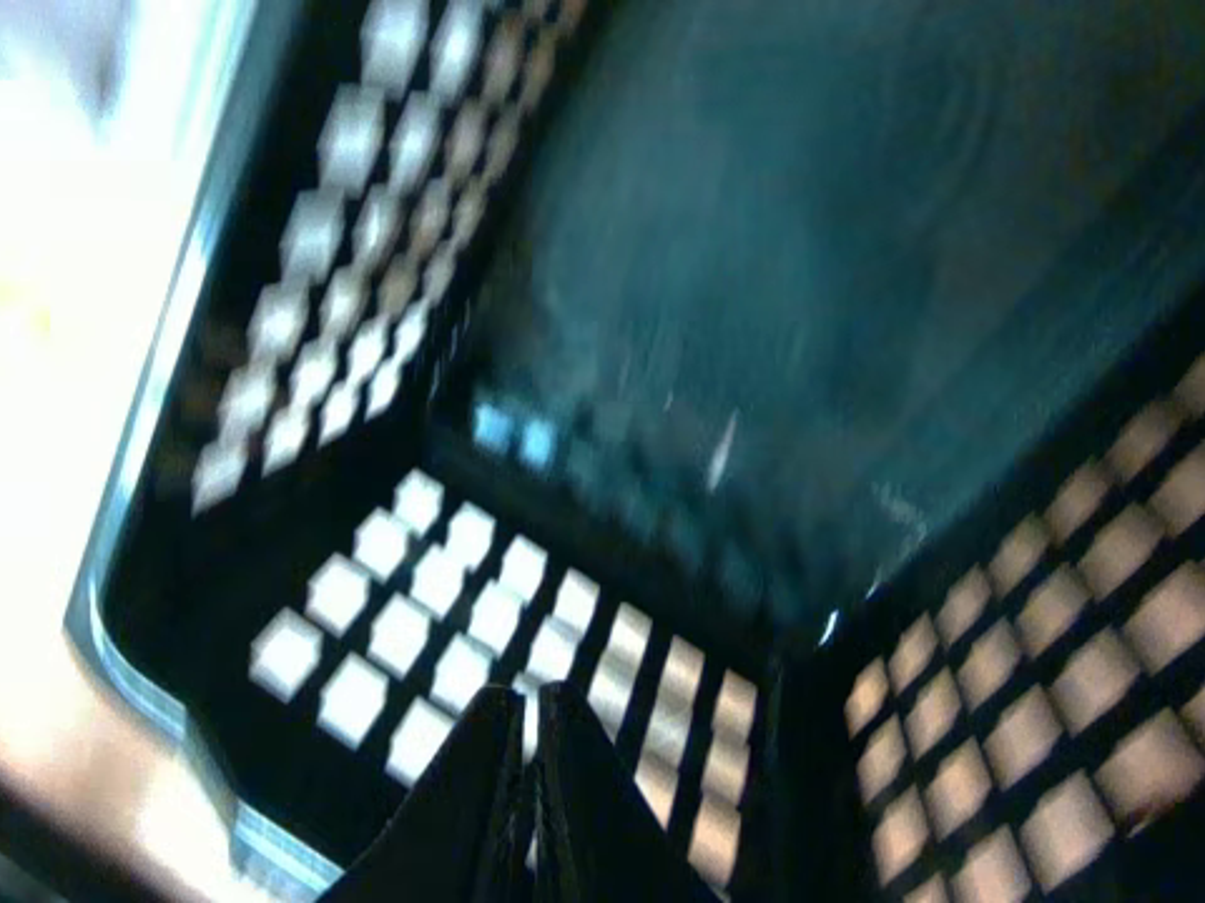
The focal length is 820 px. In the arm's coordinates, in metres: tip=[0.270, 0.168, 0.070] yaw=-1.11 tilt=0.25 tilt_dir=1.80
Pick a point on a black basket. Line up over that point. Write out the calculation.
Black basket: pixel (412, 525)
Going straight down, the gripper lands at: (621, 485)
Error right in the picture ≈ -0.035 m
Error up in the picture ≈ -0.001 m
Picture right, in the arm's axes = (cos(yaw), sin(yaw)) = (cos(-1.11), sin(-1.11)) = (0.445, -0.896)
Picture up, in the arm's axes = (-sin(yaw), cos(yaw)) = (0.896, 0.445)
Move = error right × picture right + error up × picture up = -0.035 × (0.445, -0.896) + (-0.001) × (0.896, 0.445) = (-0.016, 0.031) m
New position = tip + move = (0.270, 0.168) + (-0.016, 0.031) = (0.254, 0.199) m
Length of the move = √((-0.016)² + 0.031²) = 0.035 m
Already lined up (within 0.02 m)? 0.035 ≥ 0.02, so no
